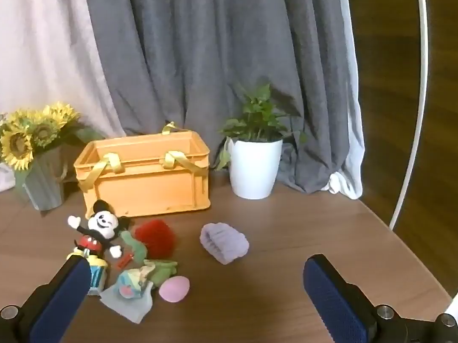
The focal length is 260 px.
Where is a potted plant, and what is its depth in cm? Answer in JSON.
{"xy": [252, 151], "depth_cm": 56.8}
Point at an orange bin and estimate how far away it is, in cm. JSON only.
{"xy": [144, 174], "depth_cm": 53.5}
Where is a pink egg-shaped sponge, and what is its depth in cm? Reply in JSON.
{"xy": [174, 288], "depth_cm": 35.7}
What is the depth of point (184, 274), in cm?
41.8
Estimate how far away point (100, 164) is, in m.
0.497
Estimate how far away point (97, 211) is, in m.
0.513
